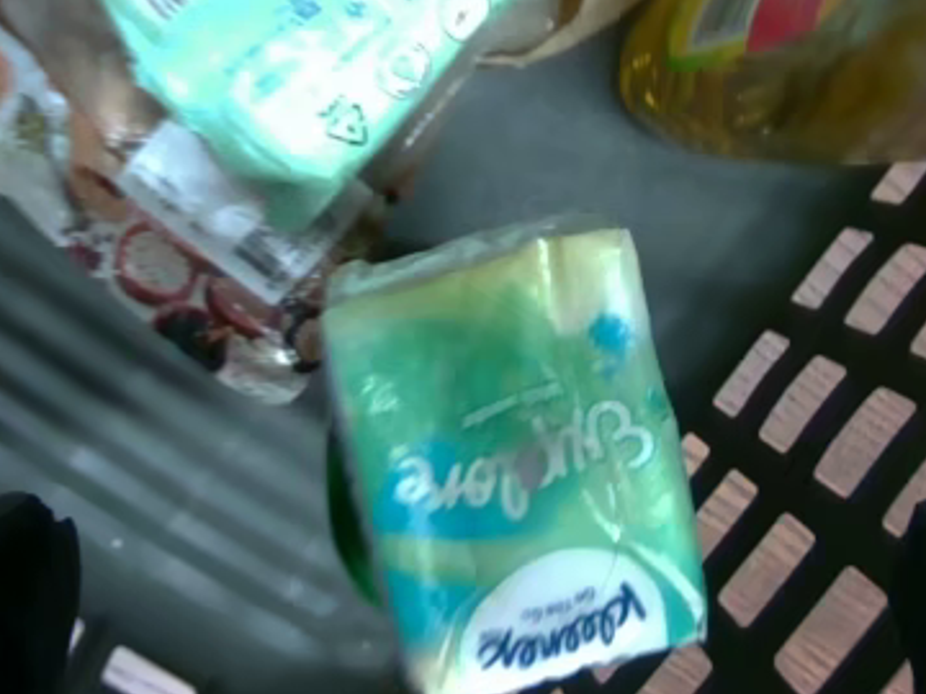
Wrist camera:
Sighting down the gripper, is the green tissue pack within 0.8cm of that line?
No.
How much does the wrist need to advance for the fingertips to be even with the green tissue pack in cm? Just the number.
3.3
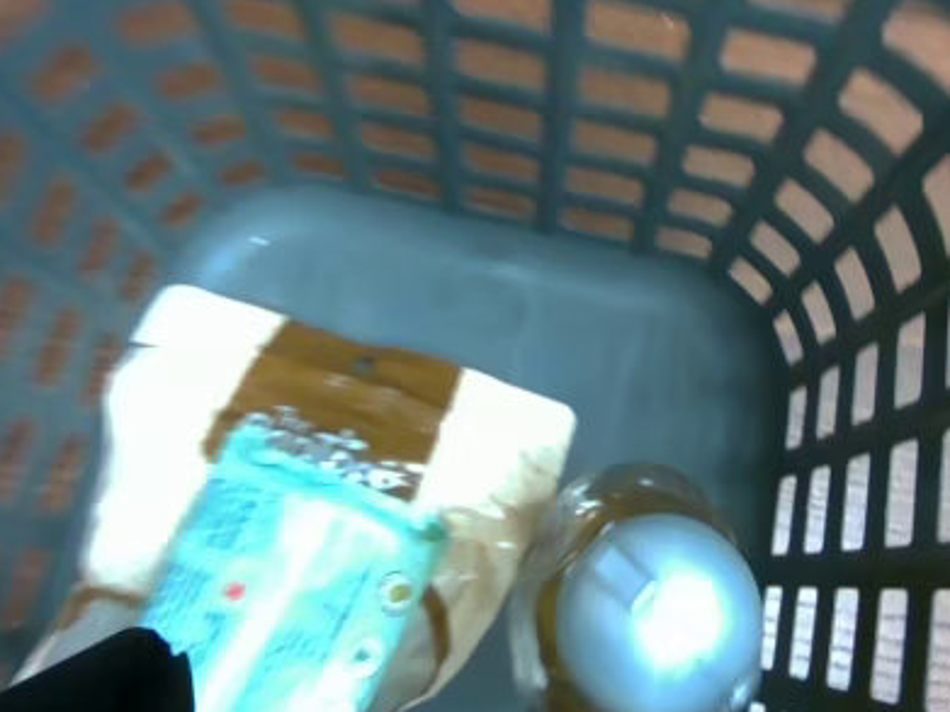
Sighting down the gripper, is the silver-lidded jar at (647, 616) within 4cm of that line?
Yes.
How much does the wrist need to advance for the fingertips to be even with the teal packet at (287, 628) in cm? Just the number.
10.2
